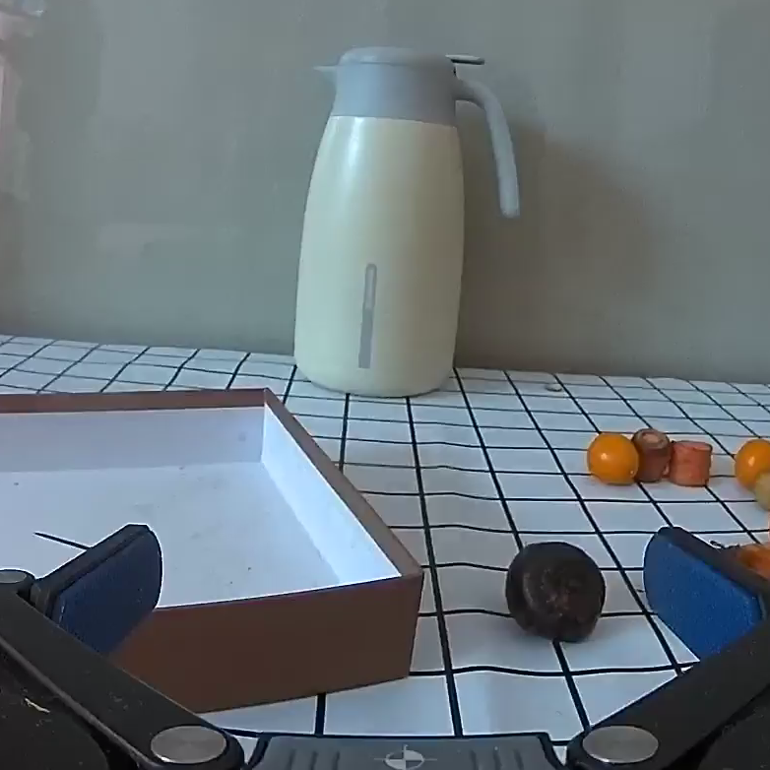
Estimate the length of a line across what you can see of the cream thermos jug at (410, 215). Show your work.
True size ~ 27.0 cm
Endpoints: (392, 395), (427, 53)
Size in pixels = sqrt((427 - 392)**2 + (395 - 53)**2) = 344 px
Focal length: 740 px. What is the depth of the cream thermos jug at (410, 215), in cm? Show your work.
Distance = focal length * true size / size in pixels = 740 * 27.0 / 344 = 58.1 cm
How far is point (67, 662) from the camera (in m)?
0.071
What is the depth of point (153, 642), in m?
0.214
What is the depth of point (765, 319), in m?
0.721
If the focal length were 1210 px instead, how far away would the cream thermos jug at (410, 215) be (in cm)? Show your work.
Distance = focal length * true size / size in pixels = 1210 * 27.0 / 344 = 95.0 cm
